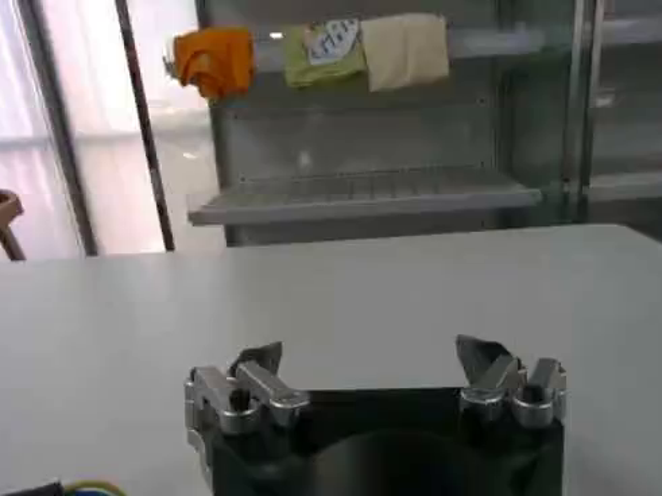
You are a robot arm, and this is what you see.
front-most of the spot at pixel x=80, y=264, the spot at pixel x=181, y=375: The spot at pixel x=181, y=375.
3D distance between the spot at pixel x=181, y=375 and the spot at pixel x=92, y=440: 7.1cm.
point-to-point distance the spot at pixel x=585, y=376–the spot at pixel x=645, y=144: 143.6cm.
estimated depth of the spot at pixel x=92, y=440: 27.3cm.
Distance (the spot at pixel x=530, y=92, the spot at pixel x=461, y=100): 25.3cm.
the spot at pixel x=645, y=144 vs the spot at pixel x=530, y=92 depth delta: 18.8cm.
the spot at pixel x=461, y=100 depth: 139.0cm.
